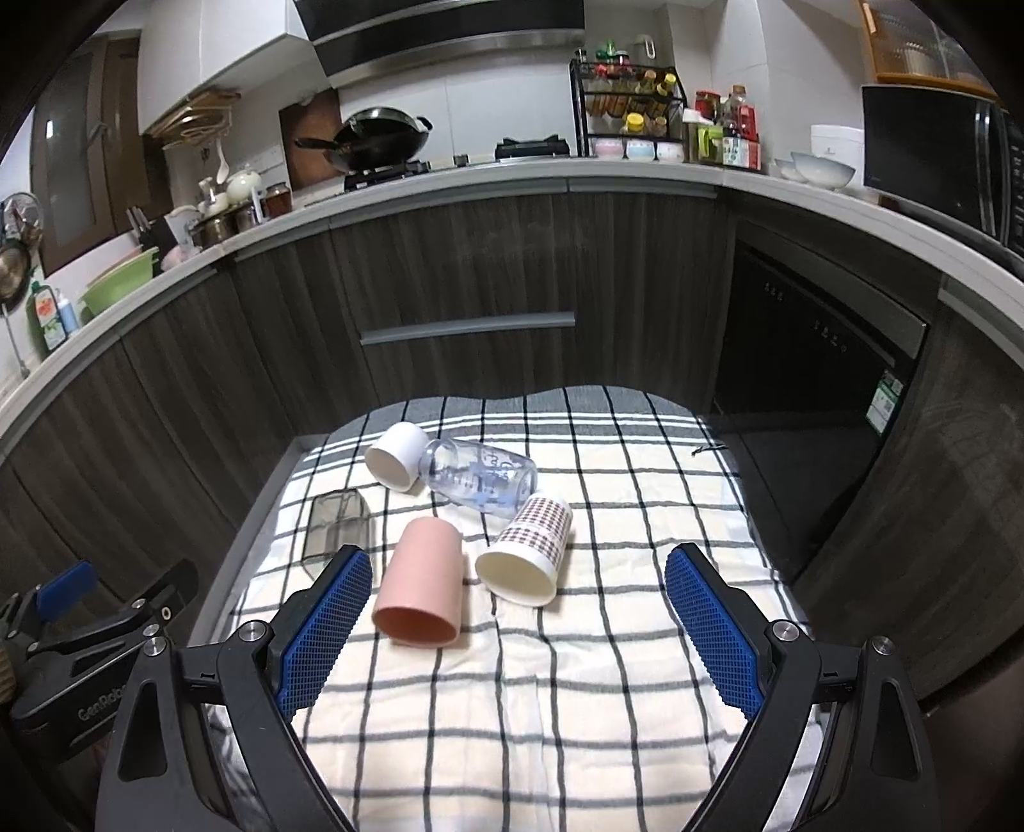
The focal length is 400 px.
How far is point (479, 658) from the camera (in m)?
0.299
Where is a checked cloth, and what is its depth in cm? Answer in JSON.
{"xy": [608, 672], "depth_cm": 27.9}
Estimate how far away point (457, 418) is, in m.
0.571
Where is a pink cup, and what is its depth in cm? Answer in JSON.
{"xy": [423, 592], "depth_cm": 28.4}
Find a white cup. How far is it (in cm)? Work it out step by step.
Position in the image: (397, 456)
Edges: (381, 436), (418, 474)
Span in pixels = √((418 − 381)² + (474 − 436)²) = 53 px
Actual span ≈ 6.2 cm
Depth = focal length × actual span / span in pixels = 400 × 6.2 / 53 = 46.8 cm
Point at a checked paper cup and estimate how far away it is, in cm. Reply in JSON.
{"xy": [528, 551], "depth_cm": 30.9}
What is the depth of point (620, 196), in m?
0.748
